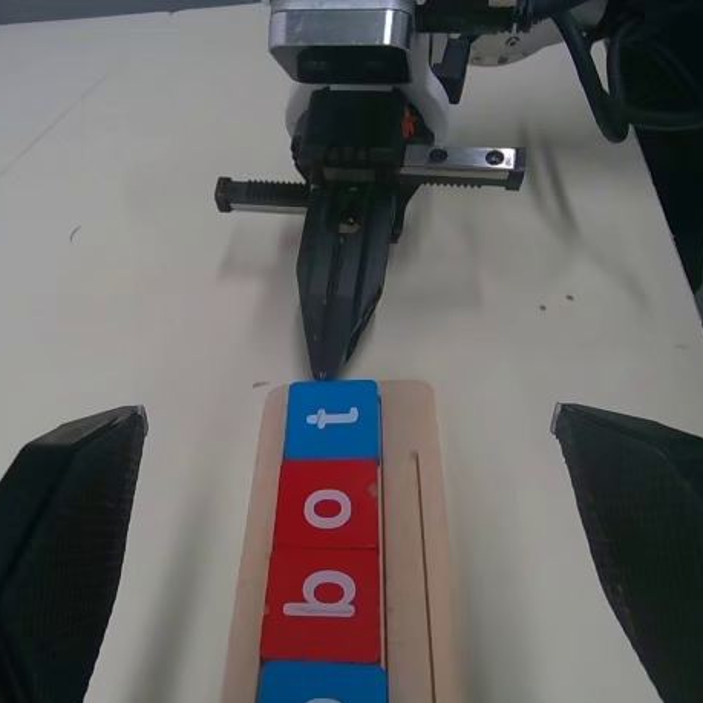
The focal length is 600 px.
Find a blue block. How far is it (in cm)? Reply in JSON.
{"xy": [320, 697], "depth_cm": 13.2}
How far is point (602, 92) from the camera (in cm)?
22.4
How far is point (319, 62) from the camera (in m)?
0.19
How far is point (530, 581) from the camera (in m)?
0.17
